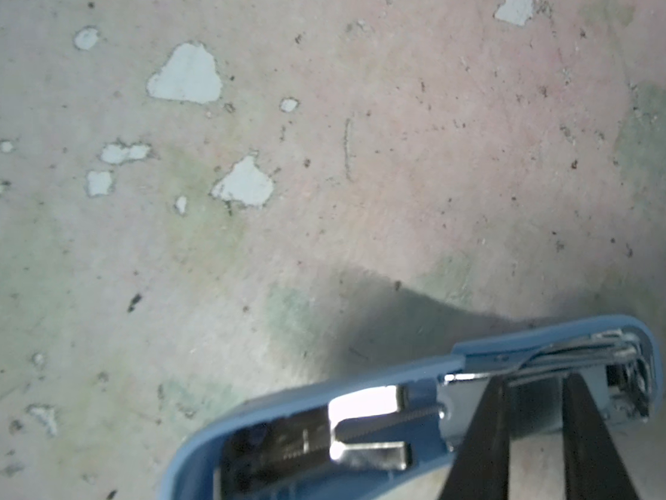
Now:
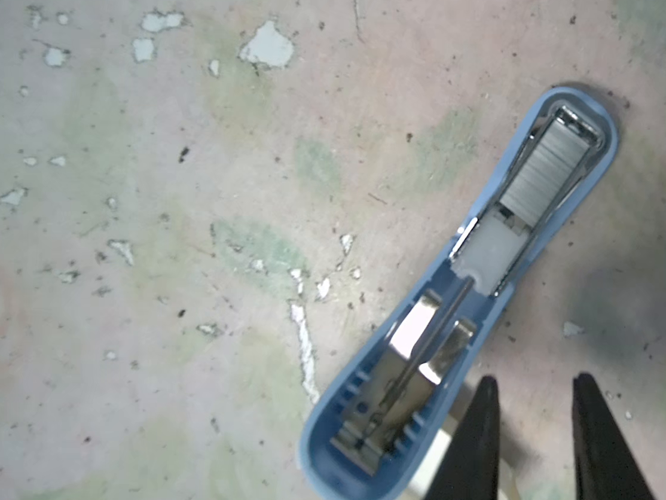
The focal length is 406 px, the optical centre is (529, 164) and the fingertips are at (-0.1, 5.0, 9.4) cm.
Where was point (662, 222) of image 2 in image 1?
out of view
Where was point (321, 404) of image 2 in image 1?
out of view
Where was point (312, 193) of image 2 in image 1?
[284, 347]
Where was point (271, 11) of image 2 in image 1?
[251, 145]
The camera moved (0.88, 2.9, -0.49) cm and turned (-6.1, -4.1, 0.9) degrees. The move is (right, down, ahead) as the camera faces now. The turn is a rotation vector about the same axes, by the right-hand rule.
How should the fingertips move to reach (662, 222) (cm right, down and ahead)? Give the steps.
Match in image 1: out of view, so can't triangulate
Estimated depth ≈ 12.8 cm
Right of the camera = (x - centre x) · depth / focal length = (662 - 529) · 12.8 / 406 = 4.2 cm
Down from the camera = (y - centre y) · depth / focal length = (222 - 164) · 12.8 / 406 = 1.8 cm
From the fingertips = (right, down, depth) - fingertips = (4.2, 1.8, 12.8) - (-0.1, 5.0, 9.4) = (4.3, -3.2, 3.4) cm
Is that point where the fingertips would close? no
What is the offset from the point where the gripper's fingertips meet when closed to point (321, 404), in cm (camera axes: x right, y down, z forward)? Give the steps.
Match in image 1: out of view, so can't triangulate
Estimated depth ≈ 9.9 cm
Right of the camera ≈ -5.1 cm
Down from the camera ≈ 5.5 cm
From the fingertips = (right, down, depth) - fingertips = (-5.1, 5.5, 9.9) - (-0.1, 5.0, 9.4) = (-5.0, 0.5, 0.5) cm
Is that point where the fingertips would close? maybe
